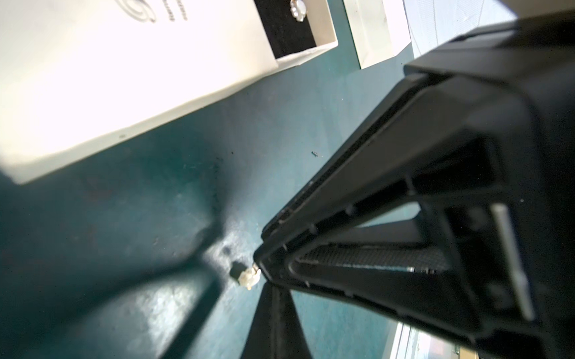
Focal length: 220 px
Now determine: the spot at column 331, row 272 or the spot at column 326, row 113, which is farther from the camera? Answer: The spot at column 326, row 113
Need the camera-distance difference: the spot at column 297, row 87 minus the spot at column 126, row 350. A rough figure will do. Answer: About 81 mm
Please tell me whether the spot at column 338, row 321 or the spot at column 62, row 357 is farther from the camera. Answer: The spot at column 338, row 321
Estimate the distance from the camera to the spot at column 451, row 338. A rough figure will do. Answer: About 72 mm
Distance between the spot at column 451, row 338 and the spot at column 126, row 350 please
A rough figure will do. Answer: About 101 mm
